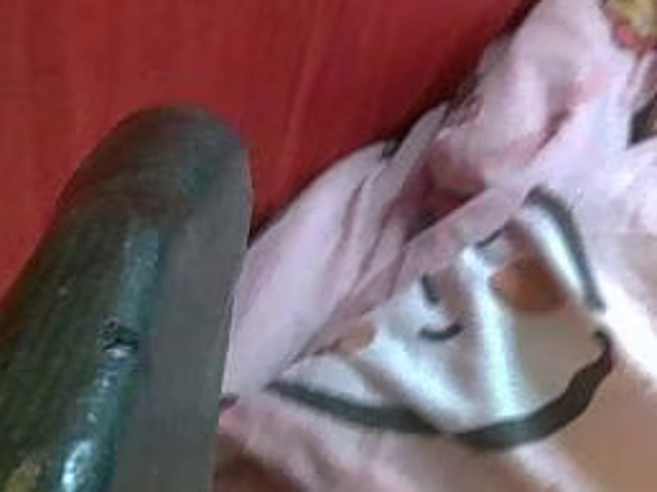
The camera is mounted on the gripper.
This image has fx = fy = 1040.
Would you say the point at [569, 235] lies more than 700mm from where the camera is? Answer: No.
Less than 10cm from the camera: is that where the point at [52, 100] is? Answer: No.
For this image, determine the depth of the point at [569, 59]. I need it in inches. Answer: 21.6in.
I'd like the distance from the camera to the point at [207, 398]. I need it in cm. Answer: 8.9cm.
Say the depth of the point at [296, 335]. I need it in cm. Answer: 43.7cm.
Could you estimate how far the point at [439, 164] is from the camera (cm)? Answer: 51.1cm.
